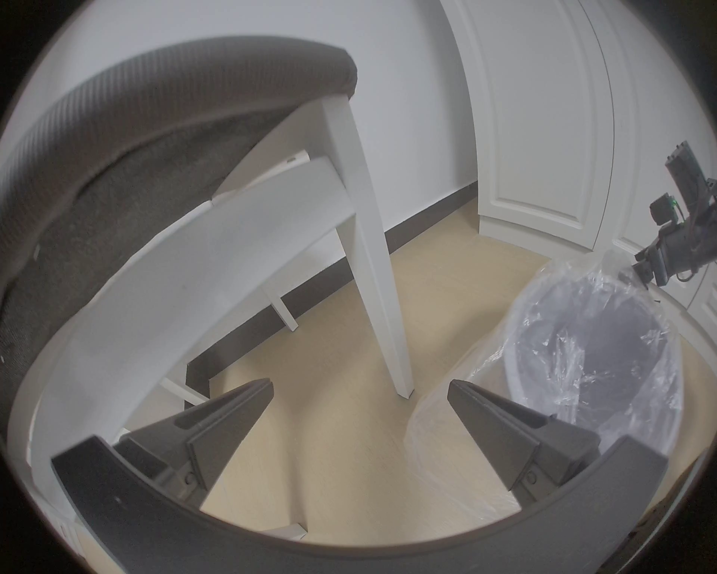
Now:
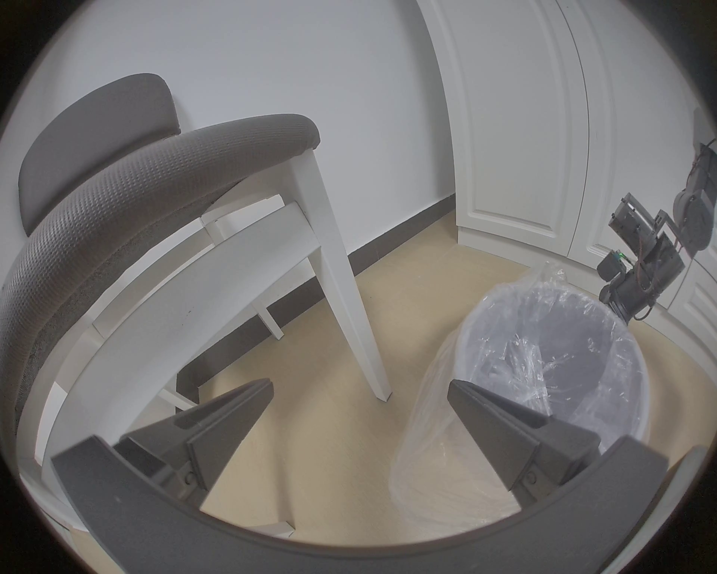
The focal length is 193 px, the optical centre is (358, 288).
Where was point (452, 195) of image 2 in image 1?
[472, 183]
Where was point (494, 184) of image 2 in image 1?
[519, 171]
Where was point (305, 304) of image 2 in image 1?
[321, 294]
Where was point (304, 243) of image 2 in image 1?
[336, 208]
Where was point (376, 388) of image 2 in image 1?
[399, 384]
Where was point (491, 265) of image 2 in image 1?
[514, 256]
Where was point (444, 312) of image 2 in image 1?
[468, 304]
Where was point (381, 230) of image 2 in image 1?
[400, 218]
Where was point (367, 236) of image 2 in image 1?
[385, 224]
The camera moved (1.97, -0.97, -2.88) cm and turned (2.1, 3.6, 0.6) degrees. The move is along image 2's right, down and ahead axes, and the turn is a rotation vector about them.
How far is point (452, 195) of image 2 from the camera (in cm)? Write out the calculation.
Match in image 1: (472, 183)
Lens distortion: too large to triangulate
Estimated depth ≈ 94.5 cm
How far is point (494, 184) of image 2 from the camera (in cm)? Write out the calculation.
Match in image 1: (519, 171)
Lens distortion: too large to triangulate
Estimated depth ≈ 46.9 cm
